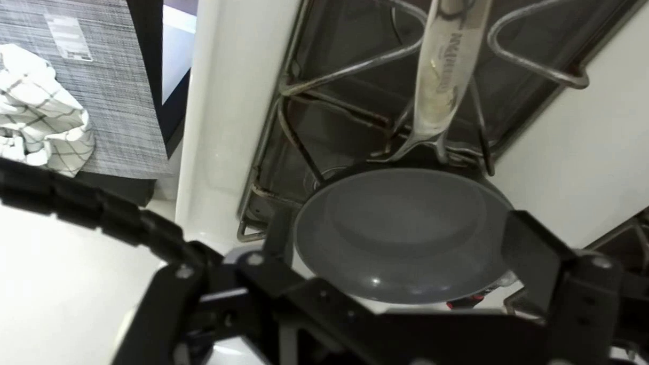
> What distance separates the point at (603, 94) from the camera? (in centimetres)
31.4cm, roughly.
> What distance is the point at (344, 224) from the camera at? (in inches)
Close to 15.2in.
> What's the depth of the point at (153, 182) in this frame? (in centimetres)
72.6cm, roughly.
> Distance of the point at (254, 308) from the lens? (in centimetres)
The camera is 11.4cm from the point at (254, 308).
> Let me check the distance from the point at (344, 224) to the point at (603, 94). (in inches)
Close to 9.6in.
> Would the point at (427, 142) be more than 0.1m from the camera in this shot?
Yes.
